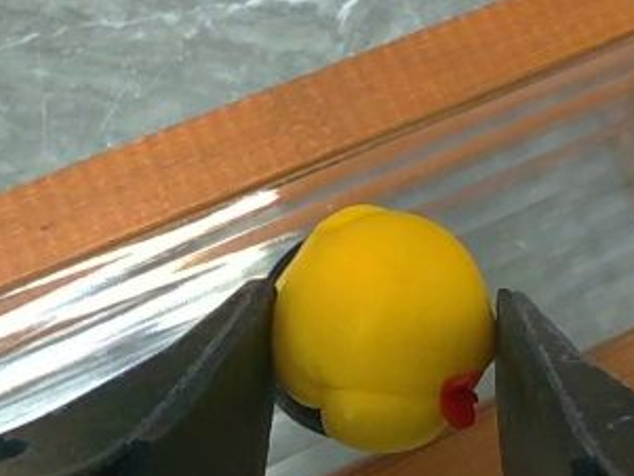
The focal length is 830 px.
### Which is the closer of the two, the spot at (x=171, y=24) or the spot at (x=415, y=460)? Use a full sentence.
Between the spot at (x=415, y=460) and the spot at (x=171, y=24), the nearer to the camera turns out to be the spot at (x=415, y=460).

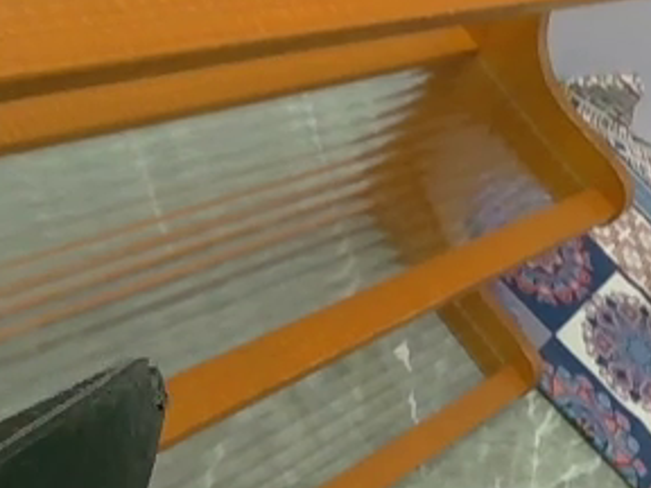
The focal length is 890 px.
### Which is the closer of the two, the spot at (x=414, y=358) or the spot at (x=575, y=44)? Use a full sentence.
Between the spot at (x=575, y=44) and the spot at (x=414, y=358), the nearer to the camera turns out to be the spot at (x=414, y=358).

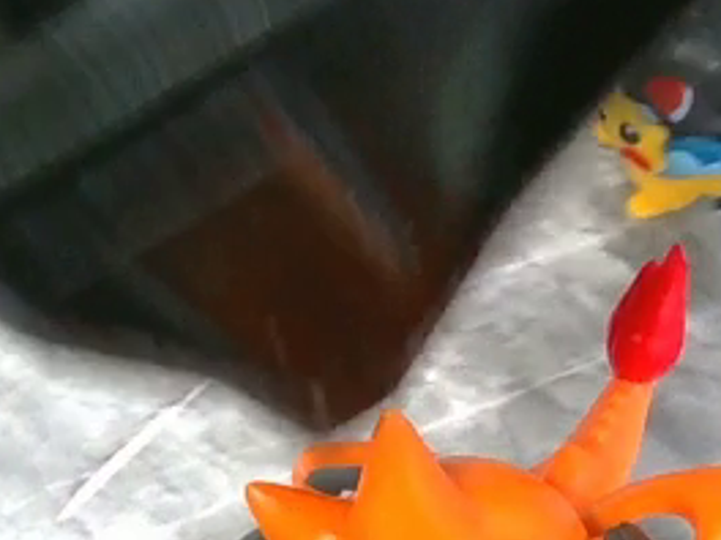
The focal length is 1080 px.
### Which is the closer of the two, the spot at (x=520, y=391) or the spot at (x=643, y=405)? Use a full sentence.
Between the spot at (x=643, y=405) and the spot at (x=520, y=391), the nearer to the camera turns out to be the spot at (x=643, y=405).

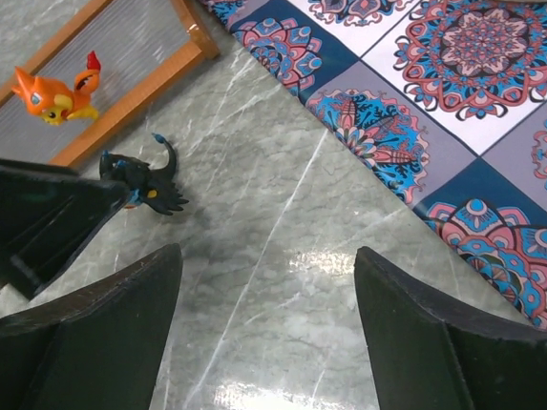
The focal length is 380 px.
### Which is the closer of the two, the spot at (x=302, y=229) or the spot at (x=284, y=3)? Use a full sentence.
Between the spot at (x=284, y=3) and the spot at (x=302, y=229), the nearer to the camera turns out to be the spot at (x=302, y=229).

